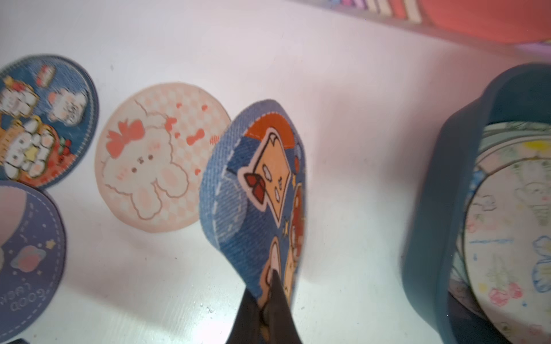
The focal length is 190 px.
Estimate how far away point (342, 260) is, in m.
0.215
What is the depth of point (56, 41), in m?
0.273
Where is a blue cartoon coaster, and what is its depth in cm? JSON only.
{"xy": [48, 96], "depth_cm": 26.0}
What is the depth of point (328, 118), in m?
0.243
